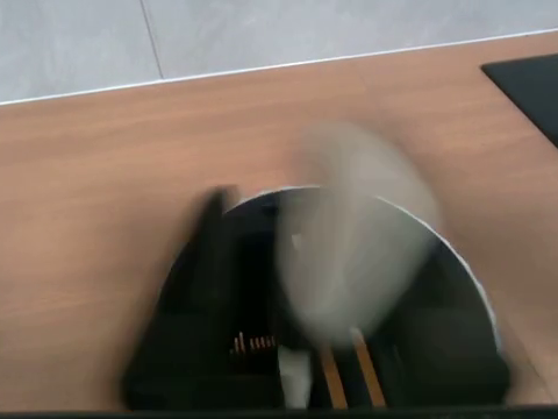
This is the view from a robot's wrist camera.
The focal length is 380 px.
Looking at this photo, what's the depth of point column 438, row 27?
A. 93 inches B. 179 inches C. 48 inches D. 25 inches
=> D
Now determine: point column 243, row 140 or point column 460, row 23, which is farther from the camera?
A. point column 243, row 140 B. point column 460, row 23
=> B
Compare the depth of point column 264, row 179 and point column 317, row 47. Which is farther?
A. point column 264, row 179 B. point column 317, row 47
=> B
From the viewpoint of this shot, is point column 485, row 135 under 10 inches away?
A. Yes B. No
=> B
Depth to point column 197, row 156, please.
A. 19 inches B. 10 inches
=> A
